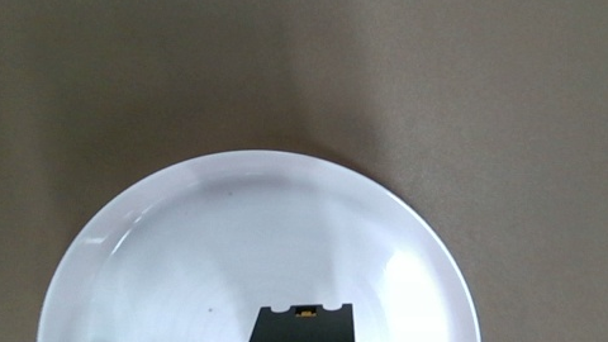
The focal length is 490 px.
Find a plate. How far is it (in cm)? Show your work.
Location: (160, 286)
Endpoints: (44, 306), (468, 292)
Span in pixels = √((468 - 44)² + (306 - 292)²) = 424 px
Actual span ≈ 17.4 cm
Depth = focal length × actual span / span in pixels = 490 × 17.4 / 424 = 20.1 cm
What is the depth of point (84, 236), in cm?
19.5
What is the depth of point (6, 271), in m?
0.211
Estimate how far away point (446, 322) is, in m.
0.213
